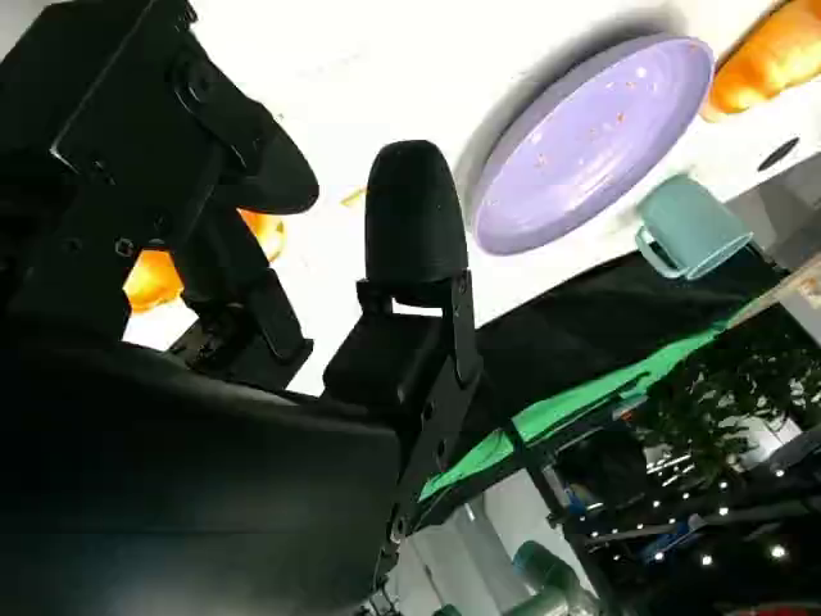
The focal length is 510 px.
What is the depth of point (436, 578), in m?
1.864
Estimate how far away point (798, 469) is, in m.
4.801
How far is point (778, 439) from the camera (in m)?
4.093
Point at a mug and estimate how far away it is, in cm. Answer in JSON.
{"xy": [697, 234], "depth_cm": 51.1}
